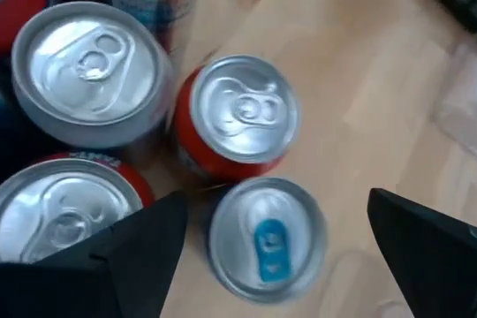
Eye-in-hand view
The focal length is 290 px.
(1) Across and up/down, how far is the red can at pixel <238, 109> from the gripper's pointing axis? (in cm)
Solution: 2cm to the left / 3cm up.
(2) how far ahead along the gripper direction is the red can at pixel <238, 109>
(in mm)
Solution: 38mm.
